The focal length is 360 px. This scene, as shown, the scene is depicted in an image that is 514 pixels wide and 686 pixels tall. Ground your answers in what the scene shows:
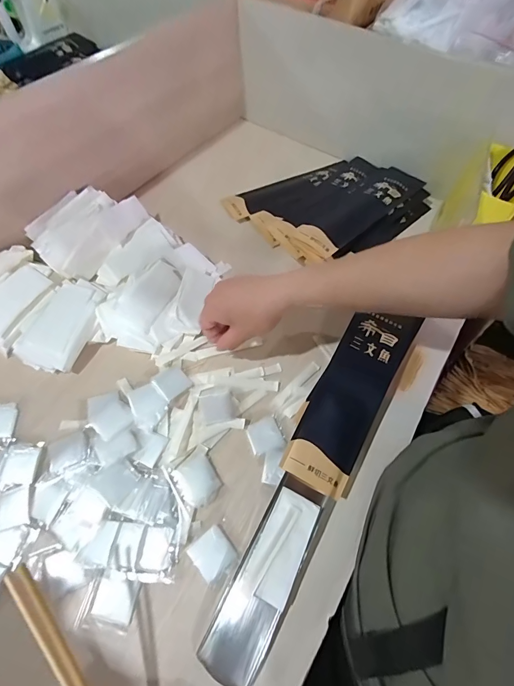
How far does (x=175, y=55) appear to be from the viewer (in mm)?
587

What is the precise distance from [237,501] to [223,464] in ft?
0.139

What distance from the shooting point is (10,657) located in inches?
12.86

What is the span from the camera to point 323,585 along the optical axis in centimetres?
36.8

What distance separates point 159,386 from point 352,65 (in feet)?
1.834

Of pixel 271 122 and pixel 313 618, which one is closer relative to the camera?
pixel 313 618

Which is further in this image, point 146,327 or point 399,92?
point 399,92

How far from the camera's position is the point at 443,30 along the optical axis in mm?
525

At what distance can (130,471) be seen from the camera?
40.0 cm

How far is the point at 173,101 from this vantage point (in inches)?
24.95

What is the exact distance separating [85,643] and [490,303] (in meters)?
0.489

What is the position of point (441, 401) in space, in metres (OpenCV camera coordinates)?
(0.465, 0.147, 0.904)

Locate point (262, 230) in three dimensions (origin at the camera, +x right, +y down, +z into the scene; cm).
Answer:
(0.8, -18.5, 58.5)

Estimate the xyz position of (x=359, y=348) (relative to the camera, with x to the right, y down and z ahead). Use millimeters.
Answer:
(129, 6, 450)

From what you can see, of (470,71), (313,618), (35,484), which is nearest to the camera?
(313,618)

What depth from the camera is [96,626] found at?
34.0 centimetres

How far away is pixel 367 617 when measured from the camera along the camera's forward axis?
1.116ft

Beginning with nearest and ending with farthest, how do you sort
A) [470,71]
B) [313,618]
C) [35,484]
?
[313,618] < [35,484] < [470,71]

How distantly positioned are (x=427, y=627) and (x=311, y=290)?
0.961ft

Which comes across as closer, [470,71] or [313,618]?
[313,618]

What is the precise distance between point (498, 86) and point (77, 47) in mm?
901

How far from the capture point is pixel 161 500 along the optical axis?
1.268 ft

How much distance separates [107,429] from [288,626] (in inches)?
11.07
